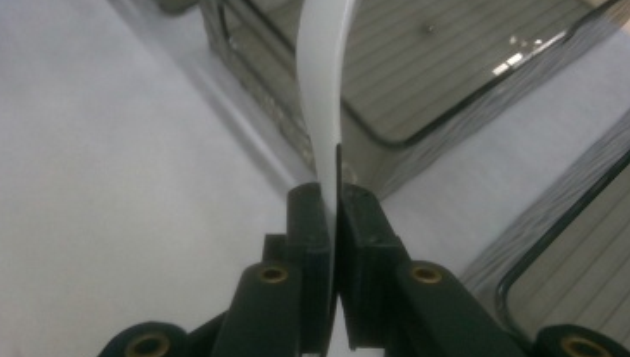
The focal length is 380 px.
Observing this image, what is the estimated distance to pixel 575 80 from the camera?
0.26 metres

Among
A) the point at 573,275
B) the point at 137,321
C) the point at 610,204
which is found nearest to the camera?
the point at 137,321

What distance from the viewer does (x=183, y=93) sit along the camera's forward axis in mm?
226

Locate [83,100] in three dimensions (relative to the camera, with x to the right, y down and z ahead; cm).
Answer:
(-13.9, -4.7, 21.7)

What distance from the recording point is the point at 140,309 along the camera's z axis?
173mm

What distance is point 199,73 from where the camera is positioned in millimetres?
233

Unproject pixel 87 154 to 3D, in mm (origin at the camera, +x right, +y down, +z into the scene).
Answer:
(-128, -14, 203)

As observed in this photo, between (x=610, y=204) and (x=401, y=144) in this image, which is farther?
(x=610, y=204)

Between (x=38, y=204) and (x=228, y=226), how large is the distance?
101 mm

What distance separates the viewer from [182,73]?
0.761ft

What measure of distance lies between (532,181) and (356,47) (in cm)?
13.4

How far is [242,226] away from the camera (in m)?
0.19

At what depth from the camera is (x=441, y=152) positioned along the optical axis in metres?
0.20

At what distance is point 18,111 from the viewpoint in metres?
0.21

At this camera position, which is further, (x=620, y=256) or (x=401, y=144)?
(x=620, y=256)

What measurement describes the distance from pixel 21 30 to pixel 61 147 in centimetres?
9.8

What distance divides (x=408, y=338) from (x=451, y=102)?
0.20m

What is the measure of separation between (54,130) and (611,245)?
31.5 centimetres

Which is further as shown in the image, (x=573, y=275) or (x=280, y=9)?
(x=280, y=9)

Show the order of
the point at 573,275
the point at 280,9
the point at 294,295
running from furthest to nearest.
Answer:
the point at 280,9 → the point at 573,275 → the point at 294,295

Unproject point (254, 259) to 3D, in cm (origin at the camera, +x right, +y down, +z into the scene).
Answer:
(-3.1, 4.1, 18.8)

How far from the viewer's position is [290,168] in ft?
0.69

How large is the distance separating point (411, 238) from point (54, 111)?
0.22 m
